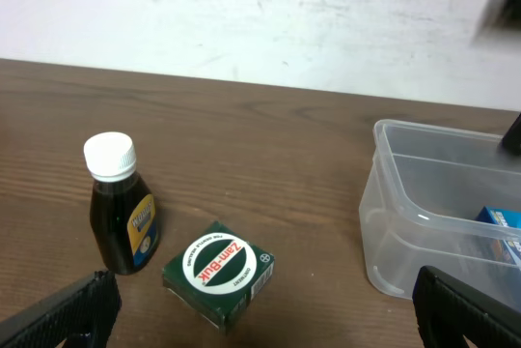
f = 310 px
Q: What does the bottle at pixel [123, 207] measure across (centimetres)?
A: Around 4.3 cm.
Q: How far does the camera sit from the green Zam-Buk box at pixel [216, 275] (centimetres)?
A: Around 23.1 cm.
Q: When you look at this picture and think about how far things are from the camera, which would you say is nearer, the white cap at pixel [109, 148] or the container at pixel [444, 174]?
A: The white cap.
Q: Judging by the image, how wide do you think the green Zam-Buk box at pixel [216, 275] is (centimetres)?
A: Around 6.4 cm.
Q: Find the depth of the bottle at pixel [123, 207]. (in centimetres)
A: Around 21.5 cm.
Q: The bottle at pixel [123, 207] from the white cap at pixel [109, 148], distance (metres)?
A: Around 0.042 m.
